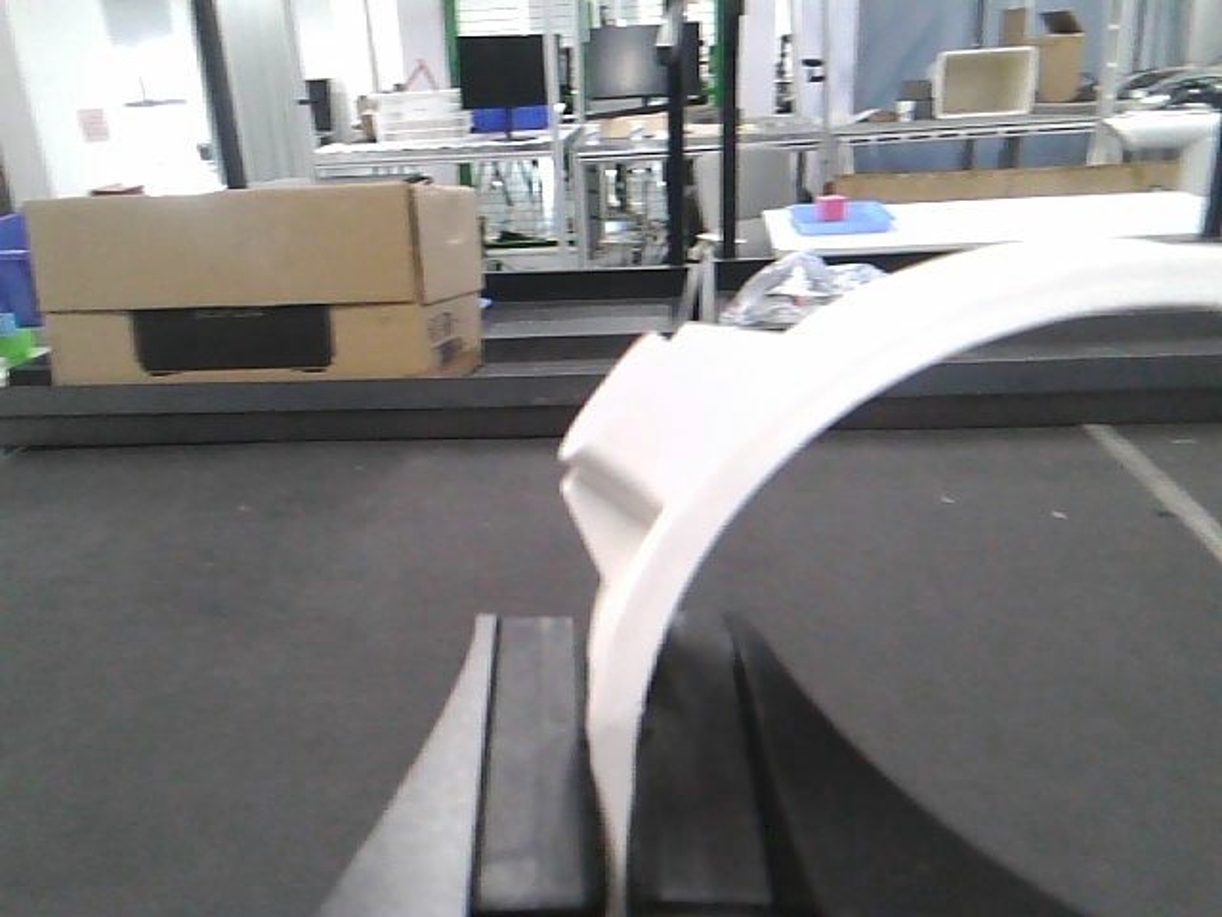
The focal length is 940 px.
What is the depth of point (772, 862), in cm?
7.4
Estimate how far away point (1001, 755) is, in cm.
57.3
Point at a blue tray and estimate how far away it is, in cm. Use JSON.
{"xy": [867, 214], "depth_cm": 215.0}
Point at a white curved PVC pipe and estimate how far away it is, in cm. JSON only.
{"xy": [707, 409], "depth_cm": 9.1}
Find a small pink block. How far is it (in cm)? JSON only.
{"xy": [829, 205], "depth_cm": 214.9}
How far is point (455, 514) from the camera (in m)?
0.905
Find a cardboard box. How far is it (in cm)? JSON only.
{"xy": [375, 339], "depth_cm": 106.4}
